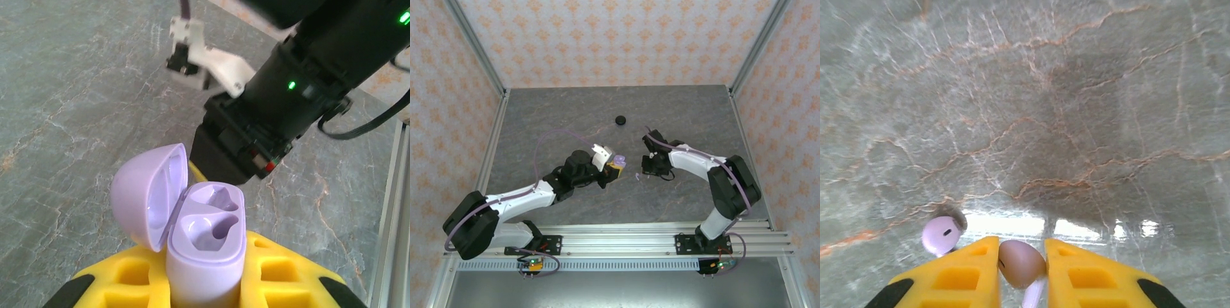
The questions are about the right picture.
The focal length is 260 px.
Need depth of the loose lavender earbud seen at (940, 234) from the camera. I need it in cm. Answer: 11.3 centimeters
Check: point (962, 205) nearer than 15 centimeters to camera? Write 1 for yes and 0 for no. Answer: 1
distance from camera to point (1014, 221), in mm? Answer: 115 millimeters
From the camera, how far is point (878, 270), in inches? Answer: 5.5 inches
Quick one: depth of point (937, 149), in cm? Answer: 11.4 centimeters
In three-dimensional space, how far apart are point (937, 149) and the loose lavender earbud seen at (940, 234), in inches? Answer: 1.4 inches
